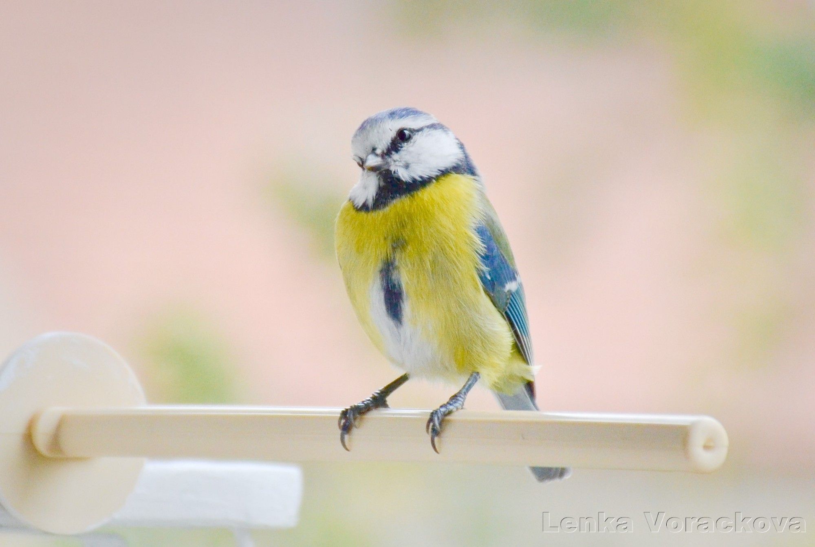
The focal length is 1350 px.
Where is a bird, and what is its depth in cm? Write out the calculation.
Position in the image: (432, 270)
Endpoints: (384, 110), (540, 479)
Apparent span = √((540 - 384)² + (479 - 110)²) = 401 px
Real span ≈ 10.4 cm
Depth = focal length × real span / apparent span = 1350 × 10.4 / 401 = 35.0 cm
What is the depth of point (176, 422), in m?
0.318
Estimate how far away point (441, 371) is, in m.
0.359
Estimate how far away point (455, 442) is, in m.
0.305
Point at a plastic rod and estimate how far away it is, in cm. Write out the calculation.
Position in the image: (388, 435)
Endpoints: (31, 430), (725, 445)
Apparent span = √((725 - 31)² + (445 - 430)²) = 694 px
Real span ≈ 15.9 cm
Depth = focal length × real span / apparent span = 1350 × 15.9 / 694 = 30.9 cm
